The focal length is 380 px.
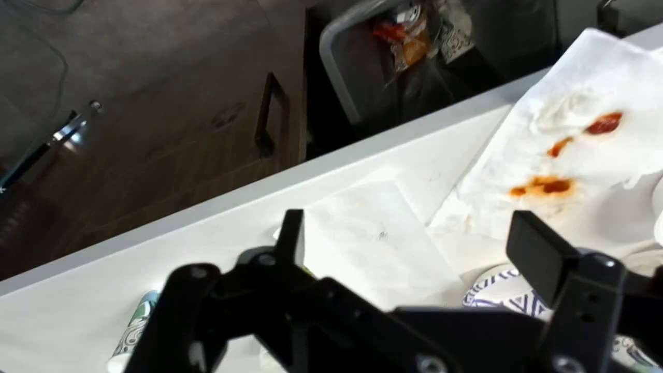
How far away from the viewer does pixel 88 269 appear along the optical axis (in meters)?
0.545

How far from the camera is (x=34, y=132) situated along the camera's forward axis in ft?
4.146

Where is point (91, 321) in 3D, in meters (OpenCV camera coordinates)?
(-0.409, 0.227, 0.641)

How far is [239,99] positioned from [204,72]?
328mm

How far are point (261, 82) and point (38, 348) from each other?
640 mm

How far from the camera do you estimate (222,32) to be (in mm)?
1103

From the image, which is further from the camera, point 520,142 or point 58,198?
point 58,198

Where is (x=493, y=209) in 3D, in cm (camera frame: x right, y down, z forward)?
(20.9, 2.9, 49.8)

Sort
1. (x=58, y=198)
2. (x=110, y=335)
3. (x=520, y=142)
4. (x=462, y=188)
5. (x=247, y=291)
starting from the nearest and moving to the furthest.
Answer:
(x=247, y=291)
(x=520, y=142)
(x=462, y=188)
(x=110, y=335)
(x=58, y=198)

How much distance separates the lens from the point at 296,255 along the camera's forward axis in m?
0.130

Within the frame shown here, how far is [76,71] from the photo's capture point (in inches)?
45.38

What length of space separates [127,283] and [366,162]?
0.412 m

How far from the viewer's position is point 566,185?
470 mm

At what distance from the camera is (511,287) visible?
0.567 metres

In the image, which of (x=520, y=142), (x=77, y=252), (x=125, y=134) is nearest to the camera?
(x=520, y=142)

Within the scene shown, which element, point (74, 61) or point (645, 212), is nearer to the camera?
point (645, 212)

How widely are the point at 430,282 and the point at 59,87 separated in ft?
4.111

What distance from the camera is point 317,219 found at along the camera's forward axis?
0.499 m

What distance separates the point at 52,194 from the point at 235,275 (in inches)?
36.67

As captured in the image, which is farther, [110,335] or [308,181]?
[110,335]

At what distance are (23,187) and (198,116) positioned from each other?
0.572 metres

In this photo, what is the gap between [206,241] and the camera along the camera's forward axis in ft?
1.695

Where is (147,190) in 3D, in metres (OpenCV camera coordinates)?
(-0.310, 0.005, 0.633)
